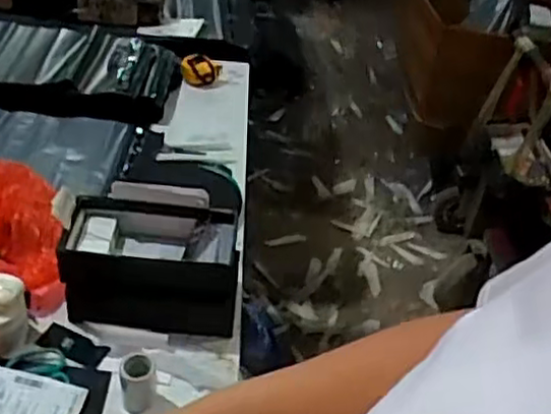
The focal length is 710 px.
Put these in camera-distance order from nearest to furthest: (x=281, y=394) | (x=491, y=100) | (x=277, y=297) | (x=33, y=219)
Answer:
(x=281, y=394) → (x=33, y=219) → (x=491, y=100) → (x=277, y=297)

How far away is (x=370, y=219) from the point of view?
7.480 feet

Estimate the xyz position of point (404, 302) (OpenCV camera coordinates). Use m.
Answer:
(0.360, 0.267, 2.019)

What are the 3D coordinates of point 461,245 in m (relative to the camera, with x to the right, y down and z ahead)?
(0.581, 0.120, 2.257)

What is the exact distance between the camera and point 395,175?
97.67 inches

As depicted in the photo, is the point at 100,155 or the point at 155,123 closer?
the point at 100,155

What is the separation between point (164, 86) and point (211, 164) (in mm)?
206

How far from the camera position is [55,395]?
80.4 centimetres

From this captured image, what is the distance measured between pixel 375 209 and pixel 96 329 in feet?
4.998

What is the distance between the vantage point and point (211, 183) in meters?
1.142

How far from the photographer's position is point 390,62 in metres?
2.774

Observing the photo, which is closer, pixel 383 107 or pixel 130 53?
pixel 130 53

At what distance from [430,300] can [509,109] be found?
57.7 cm

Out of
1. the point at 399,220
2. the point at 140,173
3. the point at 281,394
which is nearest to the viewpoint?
the point at 281,394

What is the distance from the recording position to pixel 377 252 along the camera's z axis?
7.189 feet

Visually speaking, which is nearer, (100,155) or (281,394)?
(281,394)

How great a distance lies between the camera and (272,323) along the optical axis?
1.790m

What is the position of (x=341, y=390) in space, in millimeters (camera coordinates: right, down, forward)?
(46, 129, 507)

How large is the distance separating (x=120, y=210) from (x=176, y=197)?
0.245 ft

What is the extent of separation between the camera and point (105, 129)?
45.35 inches

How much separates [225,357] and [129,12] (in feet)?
2.849

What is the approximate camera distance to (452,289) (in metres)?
1.923

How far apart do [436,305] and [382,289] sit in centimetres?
16.5
